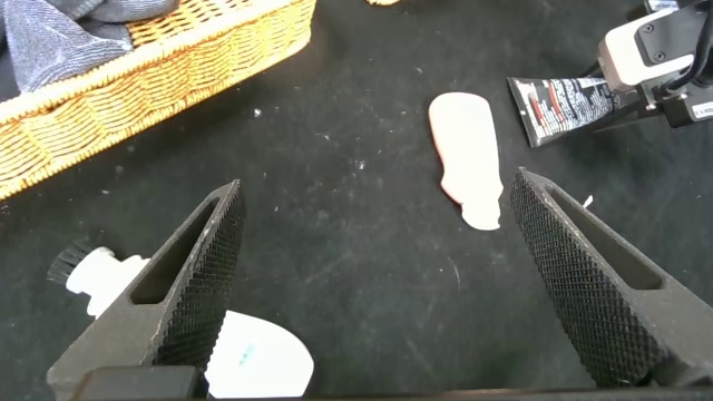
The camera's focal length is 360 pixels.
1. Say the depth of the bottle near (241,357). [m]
about 0.187 m
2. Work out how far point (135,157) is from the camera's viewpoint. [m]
about 0.239 m
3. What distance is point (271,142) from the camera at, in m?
about 0.269 m
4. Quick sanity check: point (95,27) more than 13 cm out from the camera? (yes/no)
yes
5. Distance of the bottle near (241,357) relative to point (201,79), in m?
about 0.180 m
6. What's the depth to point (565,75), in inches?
about 15.5 in
